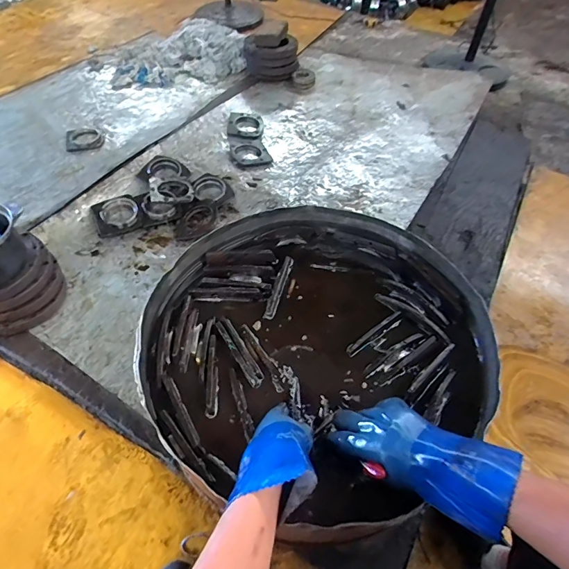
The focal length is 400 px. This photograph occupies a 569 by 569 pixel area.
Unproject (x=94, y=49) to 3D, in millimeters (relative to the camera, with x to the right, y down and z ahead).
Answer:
(-1077, -1328, 2242)

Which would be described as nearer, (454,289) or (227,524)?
(227,524)

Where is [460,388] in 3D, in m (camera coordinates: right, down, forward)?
(0.313, 0.186, 0.706)

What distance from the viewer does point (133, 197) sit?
4.609 feet

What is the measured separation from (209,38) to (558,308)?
2.14 m

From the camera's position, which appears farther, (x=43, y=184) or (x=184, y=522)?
(x=43, y=184)

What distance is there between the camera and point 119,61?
2.05 metres

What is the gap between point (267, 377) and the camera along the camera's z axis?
0.66 meters

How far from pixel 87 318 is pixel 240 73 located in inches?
65.66

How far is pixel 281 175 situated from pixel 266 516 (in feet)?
4.54

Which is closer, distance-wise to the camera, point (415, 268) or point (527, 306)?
point (415, 268)

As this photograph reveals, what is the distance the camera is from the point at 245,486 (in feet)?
1.42

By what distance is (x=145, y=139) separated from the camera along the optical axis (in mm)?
1745

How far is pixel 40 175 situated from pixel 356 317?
1.40 m

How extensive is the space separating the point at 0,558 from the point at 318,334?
78.9 cm

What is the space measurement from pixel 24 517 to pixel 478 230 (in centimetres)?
155.9

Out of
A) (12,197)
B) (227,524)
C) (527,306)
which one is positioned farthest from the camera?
(12,197)

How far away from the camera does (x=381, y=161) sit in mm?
1779

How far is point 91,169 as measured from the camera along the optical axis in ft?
5.13

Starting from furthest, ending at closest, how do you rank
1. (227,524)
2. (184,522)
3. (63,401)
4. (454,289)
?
(63,401), (184,522), (454,289), (227,524)

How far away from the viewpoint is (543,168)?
5.800ft

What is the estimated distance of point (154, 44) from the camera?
217.9 centimetres

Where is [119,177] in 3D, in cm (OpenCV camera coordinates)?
(-61.2, -39.6, 147.3)
